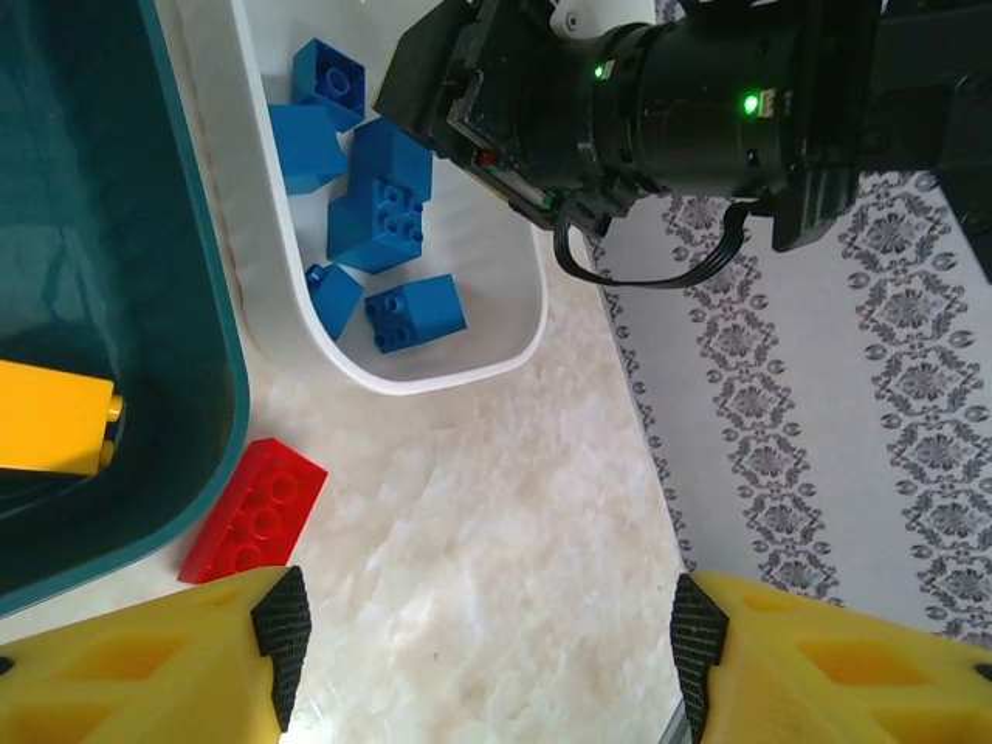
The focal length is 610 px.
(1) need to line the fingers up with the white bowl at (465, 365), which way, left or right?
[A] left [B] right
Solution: [A]
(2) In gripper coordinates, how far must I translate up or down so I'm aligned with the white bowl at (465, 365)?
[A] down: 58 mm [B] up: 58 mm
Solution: [A]
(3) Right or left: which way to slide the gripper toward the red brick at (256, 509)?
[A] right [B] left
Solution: [B]
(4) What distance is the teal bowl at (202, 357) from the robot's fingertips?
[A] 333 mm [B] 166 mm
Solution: [B]
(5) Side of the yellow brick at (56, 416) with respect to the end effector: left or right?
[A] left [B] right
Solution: [A]
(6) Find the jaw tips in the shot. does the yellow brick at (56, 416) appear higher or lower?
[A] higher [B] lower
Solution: [A]
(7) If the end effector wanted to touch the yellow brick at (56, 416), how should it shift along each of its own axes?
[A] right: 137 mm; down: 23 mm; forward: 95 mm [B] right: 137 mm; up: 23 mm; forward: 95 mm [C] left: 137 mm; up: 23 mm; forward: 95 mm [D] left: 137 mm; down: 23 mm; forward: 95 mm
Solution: [D]
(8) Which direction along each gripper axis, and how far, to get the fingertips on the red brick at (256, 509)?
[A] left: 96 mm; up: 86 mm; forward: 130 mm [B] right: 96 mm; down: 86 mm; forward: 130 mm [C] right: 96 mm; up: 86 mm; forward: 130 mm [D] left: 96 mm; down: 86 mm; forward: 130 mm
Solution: [D]
